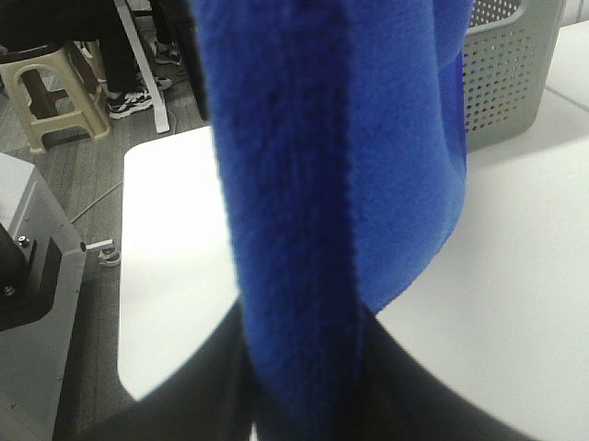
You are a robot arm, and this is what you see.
[request] What's the straight distance from the surface at x=170, y=238 over to the surface at x=40, y=274?
[reply] 0.126 meters
[request] How far away from the viewer does the surface at x=170, y=238 sit?
[reply] 0.471 meters
[request] I'm checking: the surface at x=582, y=180 further than 0.72 meters from the camera?
[reply] No
[request] What's the distance from my viewpoint to the surface at x=469, y=69?
[reply] 0.417 meters
[request] How far back from the lens is the surface at x=197, y=386?
[reply] 0.074 meters
[request] The surface at x=179, y=177 or the surface at x=502, y=34, which one's closer?
[reply] The surface at x=502, y=34
[request] Quick one: depth of the surface at x=40, y=274?
[reply] 0.449 meters
